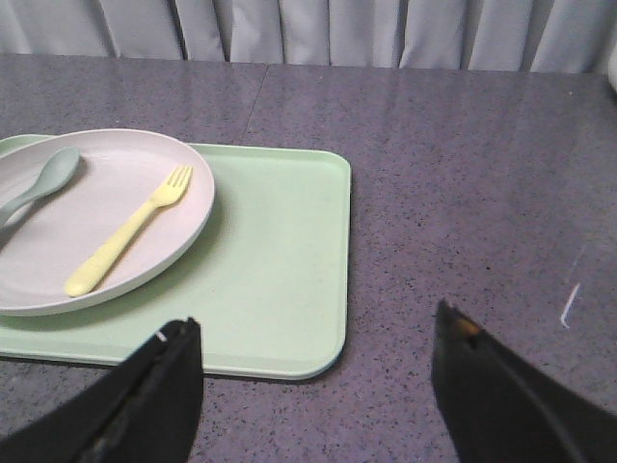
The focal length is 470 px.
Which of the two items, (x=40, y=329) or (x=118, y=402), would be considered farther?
(x=40, y=329)

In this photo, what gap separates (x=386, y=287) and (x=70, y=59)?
609mm

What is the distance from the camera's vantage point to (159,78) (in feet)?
2.168

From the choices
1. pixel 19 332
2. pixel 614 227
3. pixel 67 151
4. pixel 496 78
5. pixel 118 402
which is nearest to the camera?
pixel 118 402

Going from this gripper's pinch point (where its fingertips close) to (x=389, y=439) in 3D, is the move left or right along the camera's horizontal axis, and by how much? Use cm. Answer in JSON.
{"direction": "right", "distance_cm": 4.6}

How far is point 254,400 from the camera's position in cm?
29.4

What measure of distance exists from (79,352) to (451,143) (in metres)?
0.416

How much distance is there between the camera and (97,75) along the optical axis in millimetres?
668

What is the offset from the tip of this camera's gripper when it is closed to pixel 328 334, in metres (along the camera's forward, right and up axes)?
(0.212, 0.013, -0.047)

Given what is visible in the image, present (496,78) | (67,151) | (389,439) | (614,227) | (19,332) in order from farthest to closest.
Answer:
(496,78)
(67,151)
(614,227)
(19,332)
(389,439)

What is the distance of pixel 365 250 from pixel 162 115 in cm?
32.8

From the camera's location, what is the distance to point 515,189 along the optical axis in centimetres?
46.3

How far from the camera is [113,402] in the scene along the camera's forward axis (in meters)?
0.077

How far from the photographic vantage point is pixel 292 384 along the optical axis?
302 mm

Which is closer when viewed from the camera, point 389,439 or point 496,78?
point 389,439

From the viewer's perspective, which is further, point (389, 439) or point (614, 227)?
point (614, 227)

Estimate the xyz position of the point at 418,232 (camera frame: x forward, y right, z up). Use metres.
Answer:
(0.414, 0.099, -0.011)

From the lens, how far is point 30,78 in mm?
658

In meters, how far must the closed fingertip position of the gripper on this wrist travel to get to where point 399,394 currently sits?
0.204

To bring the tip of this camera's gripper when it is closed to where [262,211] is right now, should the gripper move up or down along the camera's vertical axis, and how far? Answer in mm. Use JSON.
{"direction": "up", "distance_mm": 40}

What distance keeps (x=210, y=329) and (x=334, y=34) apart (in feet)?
1.613

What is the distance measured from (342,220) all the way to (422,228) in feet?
0.231

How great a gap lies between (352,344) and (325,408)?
0.163 ft

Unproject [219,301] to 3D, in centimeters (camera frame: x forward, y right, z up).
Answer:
(35.2, -6.4, -6.0)

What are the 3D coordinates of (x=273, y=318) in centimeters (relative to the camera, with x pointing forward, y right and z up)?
(34.0, -2.3, -7.0)

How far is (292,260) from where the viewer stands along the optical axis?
1.263ft

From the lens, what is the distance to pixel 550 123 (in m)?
0.564
